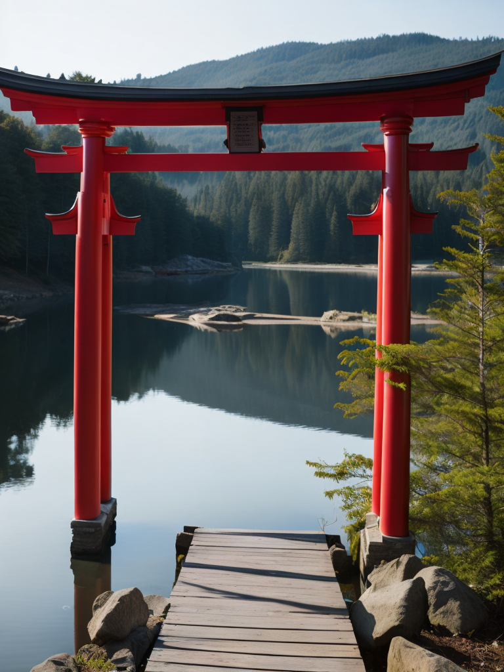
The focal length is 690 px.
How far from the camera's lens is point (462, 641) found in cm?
385

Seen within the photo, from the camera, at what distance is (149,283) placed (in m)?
43.7

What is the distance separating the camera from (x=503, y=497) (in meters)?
4.50

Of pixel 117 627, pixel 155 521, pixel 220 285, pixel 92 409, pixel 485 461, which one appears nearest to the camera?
pixel 117 627

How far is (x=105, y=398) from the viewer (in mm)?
5973

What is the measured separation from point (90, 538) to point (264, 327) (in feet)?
64.2

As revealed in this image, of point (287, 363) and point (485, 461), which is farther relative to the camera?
point (287, 363)

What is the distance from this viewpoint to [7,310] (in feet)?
89.2

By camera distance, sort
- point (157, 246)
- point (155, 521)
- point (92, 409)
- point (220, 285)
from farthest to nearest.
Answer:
point (157, 246) > point (220, 285) > point (155, 521) > point (92, 409)

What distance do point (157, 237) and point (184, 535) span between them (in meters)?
49.5

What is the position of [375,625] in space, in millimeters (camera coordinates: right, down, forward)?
(703, 1652, 3945)

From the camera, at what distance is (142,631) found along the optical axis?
4.01 meters

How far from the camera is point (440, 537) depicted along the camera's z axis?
4.79 metres

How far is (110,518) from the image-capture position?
6.01 m

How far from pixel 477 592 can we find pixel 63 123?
4.71 metres

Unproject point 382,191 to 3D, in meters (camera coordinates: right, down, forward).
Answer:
(0.95, -1.05, 5.02)

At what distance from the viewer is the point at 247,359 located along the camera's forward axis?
1866cm

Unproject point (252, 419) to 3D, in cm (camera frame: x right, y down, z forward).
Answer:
(2, 147, 1214)

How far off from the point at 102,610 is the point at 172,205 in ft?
188

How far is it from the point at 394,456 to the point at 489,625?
1.28 m

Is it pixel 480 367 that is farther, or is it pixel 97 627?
pixel 480 367

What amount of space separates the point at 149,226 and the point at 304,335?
1230 inches

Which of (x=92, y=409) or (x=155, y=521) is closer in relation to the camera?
(x=92, y=409)
